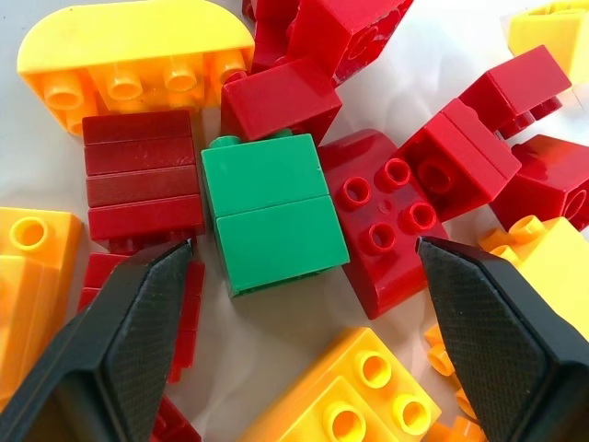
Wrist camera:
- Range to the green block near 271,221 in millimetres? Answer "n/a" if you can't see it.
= 91
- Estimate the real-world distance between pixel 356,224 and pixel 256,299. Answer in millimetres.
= 38
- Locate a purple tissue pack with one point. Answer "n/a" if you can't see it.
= n/a
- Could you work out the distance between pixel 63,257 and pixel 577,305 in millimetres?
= 145
